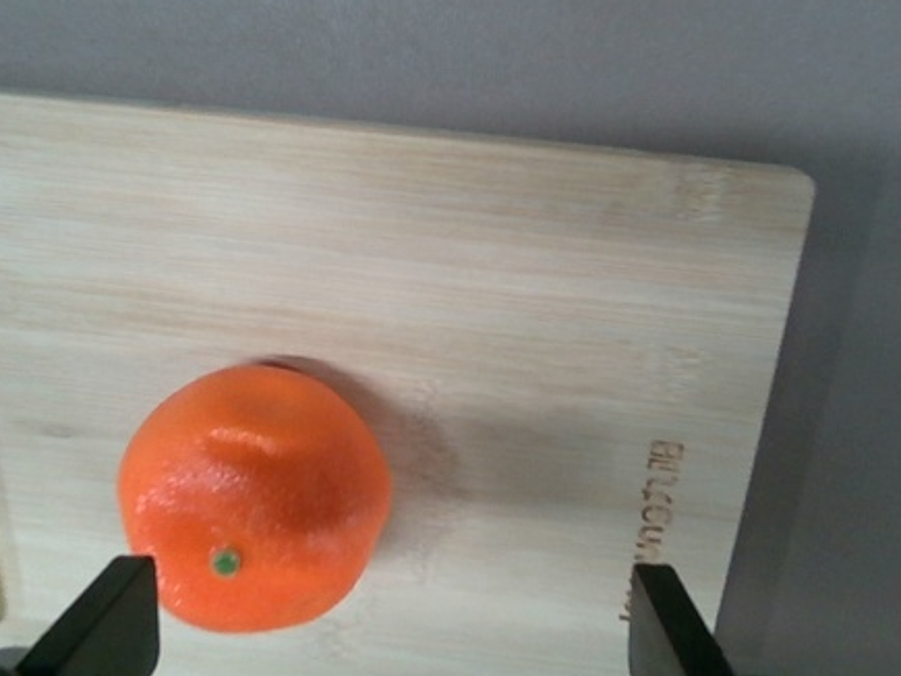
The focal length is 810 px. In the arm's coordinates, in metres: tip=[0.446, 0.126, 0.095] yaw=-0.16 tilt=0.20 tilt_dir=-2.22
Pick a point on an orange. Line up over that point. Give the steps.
Orange: at (253, 498)
Where the gripper would land: (439, 427)
Error right in the image ≈ -0.042 m
Error up in the image ≈ 0.003 m
Image right, in the arm's axes = (cos(yaw), sin(yaw)) = (cos(-0.16), sin(-0.16)) = (0.987, -0.159)
Image up, in the arm's axes = (-sin(yaw), cos(yaw)) = (0.159, 0.987)
Move = error right · image right + error up · image up = -0.042 · (0.987, -0.159) + 0.003 · (0.159, 0.987) = (-0.041, 0.010) m
Target = tip + move = (0.446, 0.126) + (-0.041, 0.010) = (0.405, 0.136) m
Distance to move = √((-0.041)² + 0.010²) = 0.042 m
Already lined up (within 0.02 m)? 0.042 ≥ 0.02, so no
